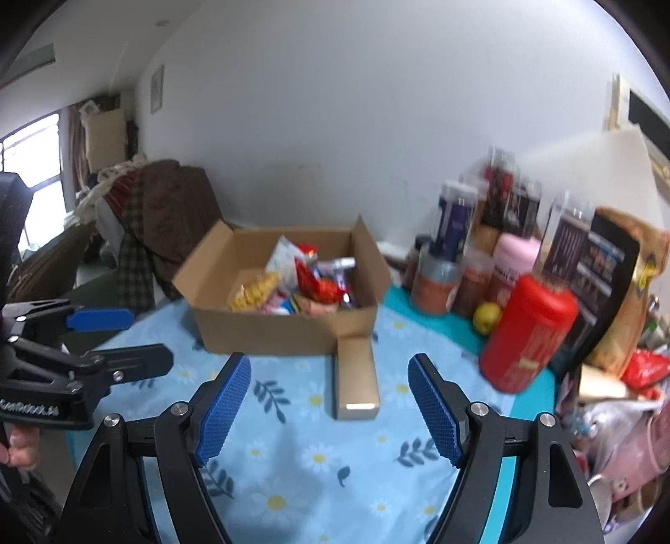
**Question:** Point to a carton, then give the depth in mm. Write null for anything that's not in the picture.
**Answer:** (268, 332), 305mm

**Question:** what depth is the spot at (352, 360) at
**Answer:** 295mm

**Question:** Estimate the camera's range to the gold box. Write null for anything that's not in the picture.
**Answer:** 268mm

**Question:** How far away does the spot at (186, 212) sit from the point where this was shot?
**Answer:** 787mm

